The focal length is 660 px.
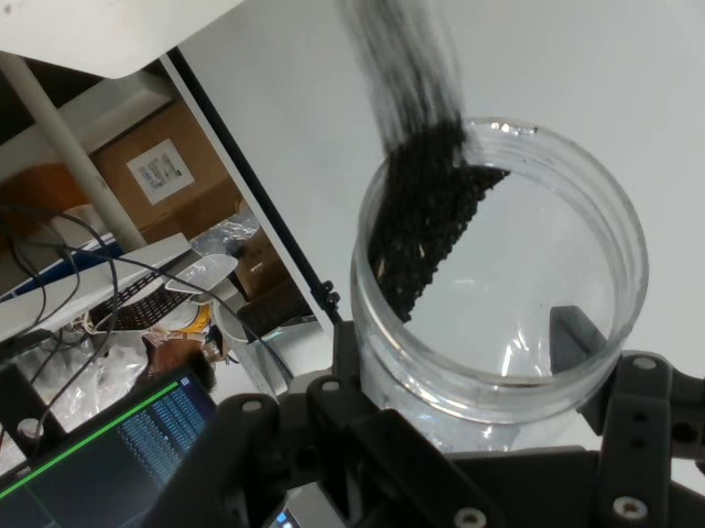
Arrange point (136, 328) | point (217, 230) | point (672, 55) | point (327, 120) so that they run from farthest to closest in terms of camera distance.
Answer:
point (136, 328), point (217, 230), point (327, 120), point (672, 55)

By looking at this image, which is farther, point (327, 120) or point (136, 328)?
point (136, 328)

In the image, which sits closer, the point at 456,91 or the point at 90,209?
the point at 456,91

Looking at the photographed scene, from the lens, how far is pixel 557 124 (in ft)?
3.08

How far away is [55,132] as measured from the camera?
3.629 feet

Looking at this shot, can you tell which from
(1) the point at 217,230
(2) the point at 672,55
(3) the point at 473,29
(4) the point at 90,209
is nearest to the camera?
(2) the point at 672,55

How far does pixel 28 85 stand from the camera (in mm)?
1103

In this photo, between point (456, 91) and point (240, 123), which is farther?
point (240, 123)

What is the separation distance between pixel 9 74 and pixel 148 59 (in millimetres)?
477

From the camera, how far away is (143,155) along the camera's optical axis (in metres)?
1.33

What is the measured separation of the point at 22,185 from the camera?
3.919ft

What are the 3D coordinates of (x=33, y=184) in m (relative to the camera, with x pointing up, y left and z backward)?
(0.142, 0.570, -1.199)

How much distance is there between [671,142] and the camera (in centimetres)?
89.1

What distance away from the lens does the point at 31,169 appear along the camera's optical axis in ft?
3.93

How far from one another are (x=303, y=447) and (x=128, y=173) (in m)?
1.29

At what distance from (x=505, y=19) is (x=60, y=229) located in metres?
0.83

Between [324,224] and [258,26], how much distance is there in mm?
333

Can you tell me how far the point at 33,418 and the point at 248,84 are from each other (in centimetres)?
62.8

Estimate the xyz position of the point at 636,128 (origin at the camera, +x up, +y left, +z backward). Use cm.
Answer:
(18.2, -37.8, -90.0)

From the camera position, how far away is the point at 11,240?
118.5 cm

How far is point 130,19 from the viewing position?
0.64 meters

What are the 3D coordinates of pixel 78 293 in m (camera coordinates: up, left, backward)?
(-0.037, 0.340, -0.830)

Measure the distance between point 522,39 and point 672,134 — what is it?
236 mm
